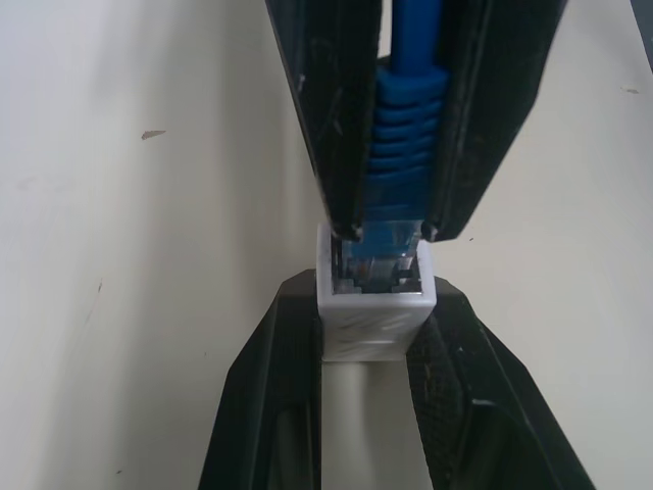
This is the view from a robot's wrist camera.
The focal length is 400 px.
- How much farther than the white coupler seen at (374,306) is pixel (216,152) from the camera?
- 5.0 cm.
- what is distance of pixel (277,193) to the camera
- 11.6 cm.
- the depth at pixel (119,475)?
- 8.8 cm.
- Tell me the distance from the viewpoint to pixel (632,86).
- 14.1 cm.
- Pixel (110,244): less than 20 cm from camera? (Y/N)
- Y.
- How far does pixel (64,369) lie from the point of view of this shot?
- 9.5 cm.
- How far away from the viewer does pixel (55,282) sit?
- 10.3 cm.
